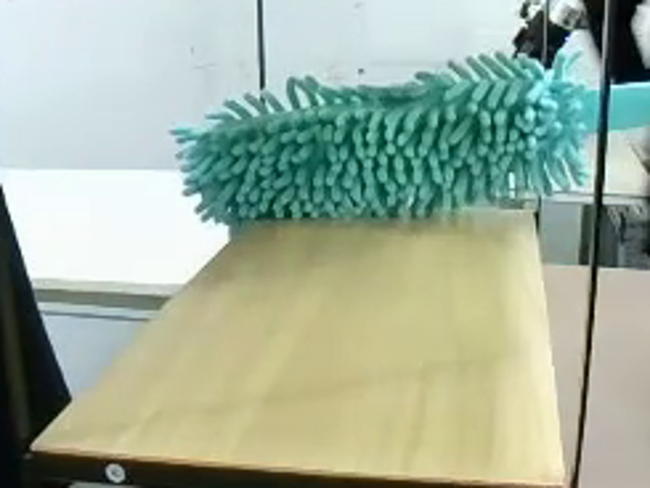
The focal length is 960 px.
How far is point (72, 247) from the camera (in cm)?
121.2
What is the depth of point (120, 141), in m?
3.092
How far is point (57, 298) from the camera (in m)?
1.105
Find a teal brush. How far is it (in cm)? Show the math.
Position in the image: (489, 131)
Edges: (185, 169), (596, 119)
Apparent span = √((596 − 185)² + (169 − 119)²) = 414 px
Actual span ≈ 29.3 cm
Distance from the camera = focal length × actual span / apparent span = 960 × 29.3 / 414 = 67.9 cm
